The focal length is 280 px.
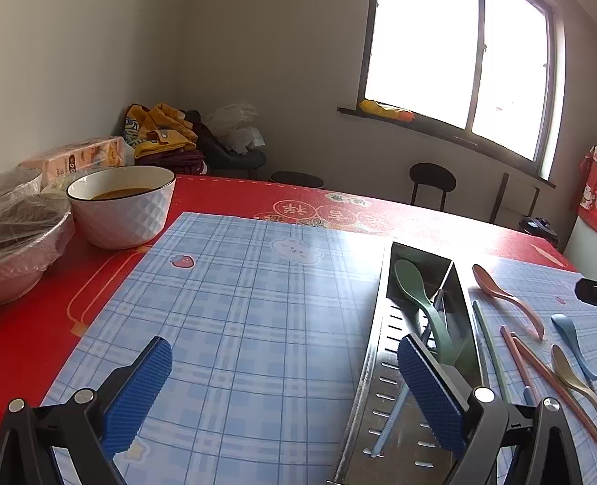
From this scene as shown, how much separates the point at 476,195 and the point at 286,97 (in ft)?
3.701

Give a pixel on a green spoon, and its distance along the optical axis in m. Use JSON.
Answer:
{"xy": [415, 286], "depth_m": 0.287}

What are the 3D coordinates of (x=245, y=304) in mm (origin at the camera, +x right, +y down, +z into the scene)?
(-47, 56, 247)

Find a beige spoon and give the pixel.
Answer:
(568, 375)

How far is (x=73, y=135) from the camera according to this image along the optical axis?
0.525 m

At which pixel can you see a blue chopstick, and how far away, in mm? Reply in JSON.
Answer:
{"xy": [390, 423], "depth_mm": 154}

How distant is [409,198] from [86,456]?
58.11 inches

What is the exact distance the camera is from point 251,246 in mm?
342

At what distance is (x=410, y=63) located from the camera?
1.168 meters

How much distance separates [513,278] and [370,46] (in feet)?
3.976

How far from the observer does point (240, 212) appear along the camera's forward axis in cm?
43.3

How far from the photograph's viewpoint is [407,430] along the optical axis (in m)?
0.149

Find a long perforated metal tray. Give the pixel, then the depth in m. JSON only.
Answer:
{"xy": [369, 355], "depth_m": 0.160}

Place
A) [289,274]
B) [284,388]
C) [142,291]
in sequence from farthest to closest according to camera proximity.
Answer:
[289,274] → [142,291] → [284,388]

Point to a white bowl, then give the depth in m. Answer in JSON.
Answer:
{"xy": [126, 209], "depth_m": 0.255}

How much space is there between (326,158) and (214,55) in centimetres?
72.1

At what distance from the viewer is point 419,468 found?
0.401ft

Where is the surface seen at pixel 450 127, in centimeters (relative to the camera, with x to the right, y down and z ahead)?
(84.1, -63.8, 129.8)

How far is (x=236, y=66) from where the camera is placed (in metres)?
1.064

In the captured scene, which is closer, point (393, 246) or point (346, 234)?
point (393, 246)

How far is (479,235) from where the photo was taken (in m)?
0.532

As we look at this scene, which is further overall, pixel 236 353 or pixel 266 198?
pixel 266 198
